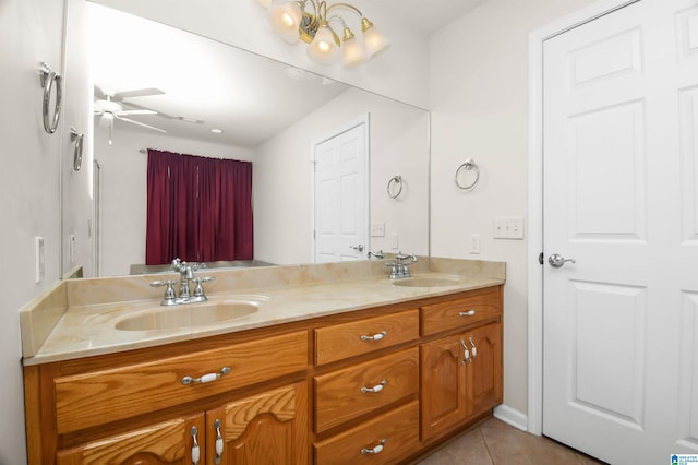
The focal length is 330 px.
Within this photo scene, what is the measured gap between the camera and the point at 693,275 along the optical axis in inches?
50.8

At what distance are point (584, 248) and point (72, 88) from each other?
88.1 inches

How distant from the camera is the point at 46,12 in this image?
0.94 meters

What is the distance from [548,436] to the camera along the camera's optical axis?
66.7 inches

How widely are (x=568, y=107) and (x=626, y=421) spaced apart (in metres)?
1.47

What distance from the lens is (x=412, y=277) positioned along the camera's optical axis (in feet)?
6.91

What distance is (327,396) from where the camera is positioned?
117cm

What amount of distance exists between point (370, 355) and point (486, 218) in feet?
3.71

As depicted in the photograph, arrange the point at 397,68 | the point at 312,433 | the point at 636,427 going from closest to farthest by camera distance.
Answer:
the point at 312,433
the point at 636,427
the point at 397,68

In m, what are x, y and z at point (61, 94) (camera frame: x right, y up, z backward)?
(-0.92, 0.44, -1.05)

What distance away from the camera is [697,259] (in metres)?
1.28

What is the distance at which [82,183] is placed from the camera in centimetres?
123

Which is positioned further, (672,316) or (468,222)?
(468,222)

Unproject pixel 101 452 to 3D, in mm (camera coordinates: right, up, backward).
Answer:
(-602, -535, -801)

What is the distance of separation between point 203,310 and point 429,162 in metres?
1.71

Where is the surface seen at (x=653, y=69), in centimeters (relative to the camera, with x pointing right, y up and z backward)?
(128, 68, -138)

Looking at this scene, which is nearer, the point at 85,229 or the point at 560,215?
the point at 85,229

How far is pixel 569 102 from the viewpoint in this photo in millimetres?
1623

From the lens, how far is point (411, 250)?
7.41ft

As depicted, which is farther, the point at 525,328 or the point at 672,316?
the point at 525,328

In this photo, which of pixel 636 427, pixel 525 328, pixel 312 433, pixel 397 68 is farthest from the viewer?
pixel 397 68

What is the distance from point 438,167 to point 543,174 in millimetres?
672

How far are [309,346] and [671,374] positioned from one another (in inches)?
58.1
